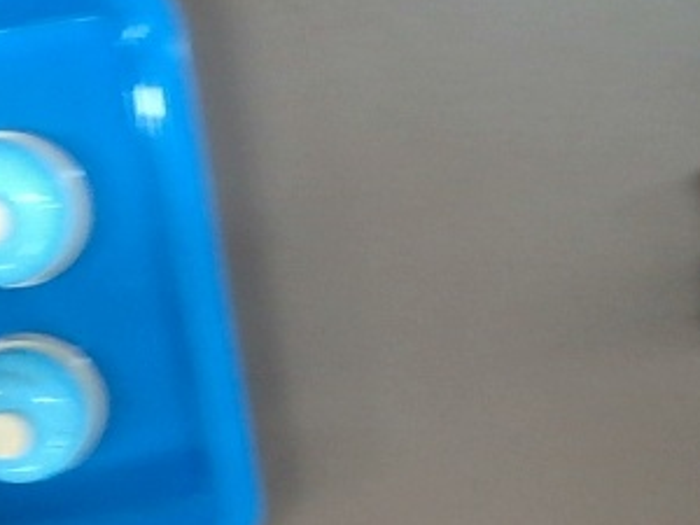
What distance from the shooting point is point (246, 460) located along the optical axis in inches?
14.79

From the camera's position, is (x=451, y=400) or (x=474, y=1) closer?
(x=474, y=1)

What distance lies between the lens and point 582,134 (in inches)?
15.35

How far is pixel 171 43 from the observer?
34.6 centimetres

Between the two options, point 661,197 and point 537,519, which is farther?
point 537,519

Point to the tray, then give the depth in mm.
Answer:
(232, 416), 371 mm

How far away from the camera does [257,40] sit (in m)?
0.38

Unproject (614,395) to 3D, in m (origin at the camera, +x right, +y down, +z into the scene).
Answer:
(0.121, 0.061, 0.412)

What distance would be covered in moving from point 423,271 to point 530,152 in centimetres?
6.7

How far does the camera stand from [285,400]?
405 mm

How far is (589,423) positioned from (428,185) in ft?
0.44

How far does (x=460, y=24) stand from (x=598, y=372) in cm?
16.3

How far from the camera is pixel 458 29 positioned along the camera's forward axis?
0.38 meters

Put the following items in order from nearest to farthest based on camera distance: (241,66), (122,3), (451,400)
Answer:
(122,3)
(241,66)
(451,400)

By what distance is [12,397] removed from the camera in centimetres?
35.9

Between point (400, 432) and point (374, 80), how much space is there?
0.15 meters

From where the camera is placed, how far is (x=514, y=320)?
0.40m

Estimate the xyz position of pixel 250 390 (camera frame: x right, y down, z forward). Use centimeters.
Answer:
(-4.5, 5.8, 40.4)
